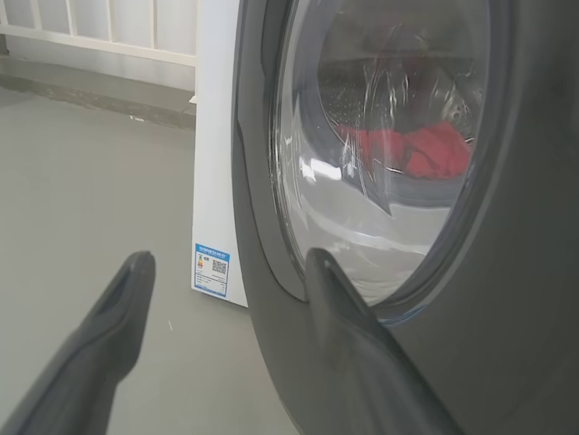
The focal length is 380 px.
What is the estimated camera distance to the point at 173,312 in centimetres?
70.8

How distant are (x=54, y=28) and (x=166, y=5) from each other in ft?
1.536

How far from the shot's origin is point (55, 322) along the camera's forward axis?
2.081ft

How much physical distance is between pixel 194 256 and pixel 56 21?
1.139m

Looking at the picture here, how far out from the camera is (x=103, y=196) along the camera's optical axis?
942 millimetres

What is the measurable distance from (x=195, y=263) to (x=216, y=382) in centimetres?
20.8

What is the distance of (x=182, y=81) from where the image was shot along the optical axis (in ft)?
4.422

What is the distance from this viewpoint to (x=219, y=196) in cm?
60.9

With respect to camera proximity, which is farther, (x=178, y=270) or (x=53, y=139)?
(x=53, y=139)

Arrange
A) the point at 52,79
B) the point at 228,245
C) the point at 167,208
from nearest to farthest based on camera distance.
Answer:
the point at 228,245 → the point at 167,208 → the point at 52,79

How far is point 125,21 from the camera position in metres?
1.178

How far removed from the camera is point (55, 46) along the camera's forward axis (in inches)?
52.70

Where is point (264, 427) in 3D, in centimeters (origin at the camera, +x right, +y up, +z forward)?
(-3.9, -30.6, 57.0)

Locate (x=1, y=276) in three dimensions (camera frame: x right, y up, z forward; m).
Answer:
(-0.575, -0.122, 0.687)

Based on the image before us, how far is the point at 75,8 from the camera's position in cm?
117.6

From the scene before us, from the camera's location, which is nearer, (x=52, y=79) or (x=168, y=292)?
(x=168, y=292)

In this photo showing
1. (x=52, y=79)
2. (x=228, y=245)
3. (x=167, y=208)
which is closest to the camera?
(x=228, y=245)

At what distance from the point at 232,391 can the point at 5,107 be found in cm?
134.9

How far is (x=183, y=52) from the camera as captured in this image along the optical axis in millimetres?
1220

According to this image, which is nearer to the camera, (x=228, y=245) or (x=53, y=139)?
(x=228, y=245)

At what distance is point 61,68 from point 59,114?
0.925 ft

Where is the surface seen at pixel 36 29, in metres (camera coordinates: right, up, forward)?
(-0.922, 0.692, 1.232)

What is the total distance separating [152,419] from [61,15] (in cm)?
134.3
